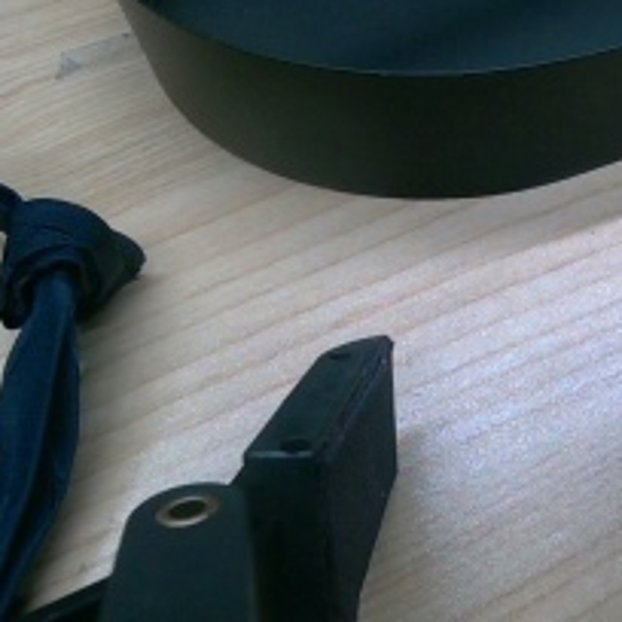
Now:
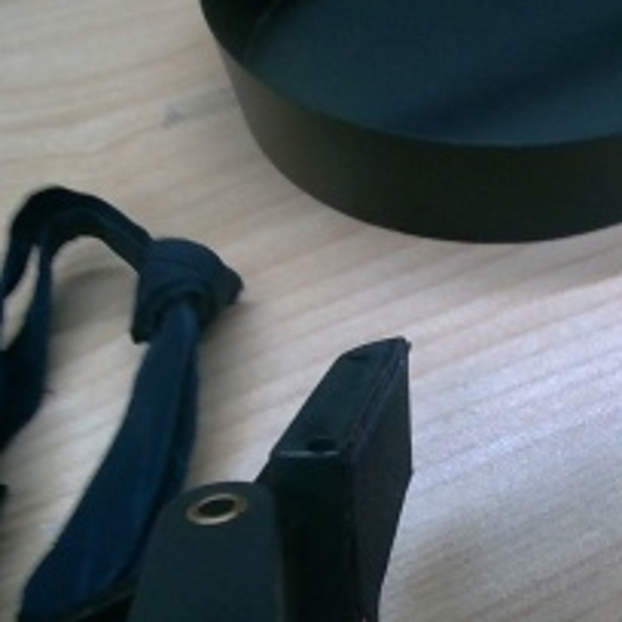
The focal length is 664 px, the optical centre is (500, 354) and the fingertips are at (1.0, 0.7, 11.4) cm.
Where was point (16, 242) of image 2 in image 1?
out of view
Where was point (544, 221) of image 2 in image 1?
[501, 170]
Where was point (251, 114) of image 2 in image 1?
[155, 58]
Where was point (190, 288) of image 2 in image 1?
[63, 257]
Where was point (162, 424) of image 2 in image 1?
[33, 425]
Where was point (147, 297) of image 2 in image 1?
[12, 270]
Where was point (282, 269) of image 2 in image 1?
[193, 236]
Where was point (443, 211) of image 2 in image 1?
[380, 162]
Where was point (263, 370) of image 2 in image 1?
[170, 355]
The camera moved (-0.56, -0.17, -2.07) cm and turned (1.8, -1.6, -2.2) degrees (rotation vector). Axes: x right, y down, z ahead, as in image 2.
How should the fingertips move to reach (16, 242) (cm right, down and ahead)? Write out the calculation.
Same point in image 1: out of view, so can't triangulate
Estimated depth ≈ 13.4 cm
Right of the camera = (x − centre x) × depth / focal length = (16 − 500) × 13.4 / 664 = -9.8 cm
Down from the camera = (y − centre y) × depth / focal length = (242 − 354) × 13.4 / 664 = -2.3 cm
From the fingertips = (right, down, depth) − fingertips = (-9.8, -2.3, 13.4) − (1.0, 0.7, 11.4) = (-10.8, -3.0, 2.0) cm
Would closing now pinch that exact spot? no
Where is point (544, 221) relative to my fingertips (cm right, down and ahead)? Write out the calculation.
Same point in image 1: (501, 170)
Lens distortion: small
Corrected for the turn = (501, 170) rotated by (-1.8, 1.6, 2.2) degrees = (526, 193)
Disparity in y = 193 − 221 = -28 px
Pixels from centre = 193 − 354 = -161 px
Depth = (focal length × move down − pixels from centre × move ahead) / disparity = (664 × (-0.17) − (-161) × (-2.07)) / (-28) = (-112.88 − 333.27) / (-28) = -446.15 / (-28) = 15.9 cm
Right of the camera = (x − centre x) × depth / focal length = (544 − 500) × 15.9 / 664 = 1.1 cm
Down from the camera = (y − centre y) × depth / focal length = (221 − 354) × 15.9 / 664 = -3.2 cm
From the fingertips = (right, down, depth) − fingertips = (1.1, -3.2, 15.9) − (1.0, 0.7, 11.4) = (0.1, -3.9, 4.5) cm
Would closing now pinch that exact spot? no
